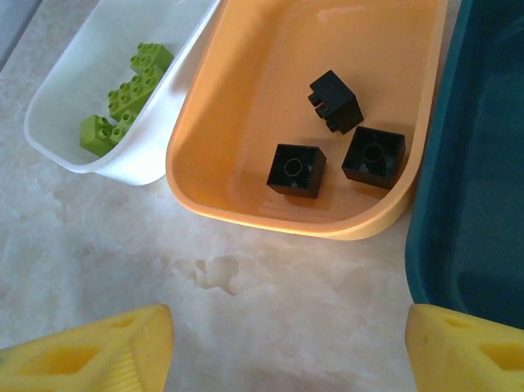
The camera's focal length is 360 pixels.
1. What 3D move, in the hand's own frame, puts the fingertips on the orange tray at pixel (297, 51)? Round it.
0.01 m right, 0.05 m up, 0.26 m forward.
